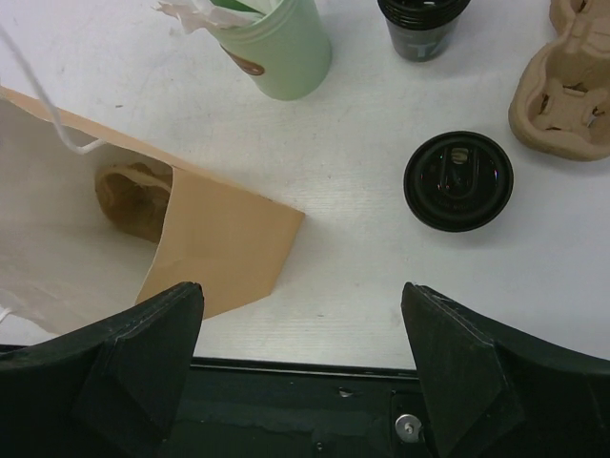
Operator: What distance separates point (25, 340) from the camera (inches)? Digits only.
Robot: 21.6
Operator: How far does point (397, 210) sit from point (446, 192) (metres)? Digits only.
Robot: 0.115
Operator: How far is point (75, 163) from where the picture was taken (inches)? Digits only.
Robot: 14.7
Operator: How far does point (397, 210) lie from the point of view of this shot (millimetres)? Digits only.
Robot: 429
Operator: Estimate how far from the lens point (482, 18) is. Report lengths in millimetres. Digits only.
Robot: 418
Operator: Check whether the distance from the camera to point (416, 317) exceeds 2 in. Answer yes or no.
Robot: Yes
